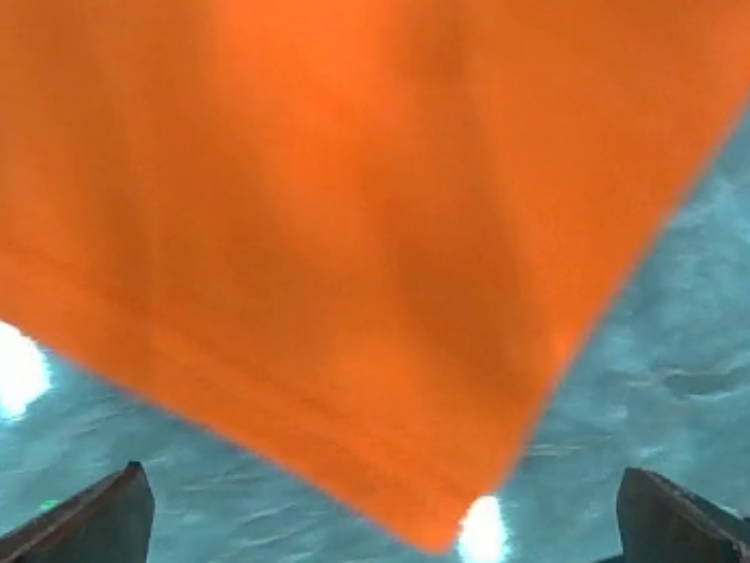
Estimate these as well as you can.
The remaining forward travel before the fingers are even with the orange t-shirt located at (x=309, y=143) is 5.1cm.
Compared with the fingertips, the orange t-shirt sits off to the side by 1.3cm to the left.
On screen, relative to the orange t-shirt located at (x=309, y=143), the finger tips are lower.
